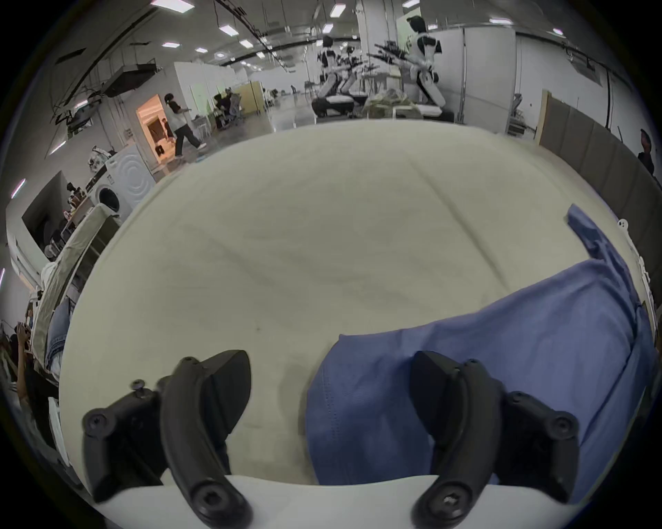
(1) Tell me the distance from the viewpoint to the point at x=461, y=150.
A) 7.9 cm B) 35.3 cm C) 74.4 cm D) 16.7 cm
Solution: B
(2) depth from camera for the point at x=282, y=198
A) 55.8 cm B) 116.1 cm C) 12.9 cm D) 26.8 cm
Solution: D
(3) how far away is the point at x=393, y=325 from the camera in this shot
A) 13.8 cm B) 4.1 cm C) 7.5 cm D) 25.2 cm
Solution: A
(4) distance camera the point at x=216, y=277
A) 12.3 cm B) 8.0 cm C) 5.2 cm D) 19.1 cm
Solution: D
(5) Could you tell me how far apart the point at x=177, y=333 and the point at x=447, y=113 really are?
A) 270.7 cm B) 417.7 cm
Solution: A
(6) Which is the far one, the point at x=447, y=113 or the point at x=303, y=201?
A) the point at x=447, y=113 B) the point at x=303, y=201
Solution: A
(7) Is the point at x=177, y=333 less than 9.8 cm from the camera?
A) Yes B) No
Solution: B
